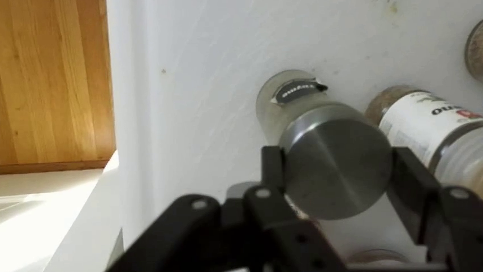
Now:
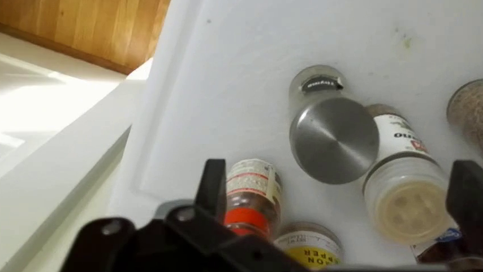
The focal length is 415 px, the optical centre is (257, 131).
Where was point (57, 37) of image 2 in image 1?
[20, 159]
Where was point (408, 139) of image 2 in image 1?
[452, 111]
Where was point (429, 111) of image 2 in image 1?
[447, 73]
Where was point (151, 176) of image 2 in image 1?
out of view
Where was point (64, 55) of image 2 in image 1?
[33, 174]
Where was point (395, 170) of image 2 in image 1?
[463, 156]
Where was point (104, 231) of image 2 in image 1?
on the gripper
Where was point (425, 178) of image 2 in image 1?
out of view
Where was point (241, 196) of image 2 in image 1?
hidden
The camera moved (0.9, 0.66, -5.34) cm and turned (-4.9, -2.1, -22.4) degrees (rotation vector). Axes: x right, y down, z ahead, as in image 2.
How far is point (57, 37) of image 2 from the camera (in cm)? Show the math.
In image 1: (20, 159)
Lens distortion: small
Without the rotation = (20, 159) rotated by (4.9, 2.1, 22.4) degrees = (52, 36)
Disparity in x = 52 - 57 = -5 px, too small to triangulate
Depth ≈ 129.3 cm
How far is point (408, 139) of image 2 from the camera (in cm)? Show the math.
In image 1: (452, 111)
Lens distortion: small
Without the rotation = (452, 111) rotated by (4.9, 2.1, 22.4) degrees = (470, 156)
Disparity in x = 470 - 408 = 62 px
Pixels from centre = 470 - 257 = 213 px
Depth = (focal length * move right - pixels from centre * move ahead) / disparity = (415 * 0.9 - 213 * (-5.34)) / 62 = (373.5 - (-1137.42)) / 62 = 1510.92 / 62 = 24.4 cm
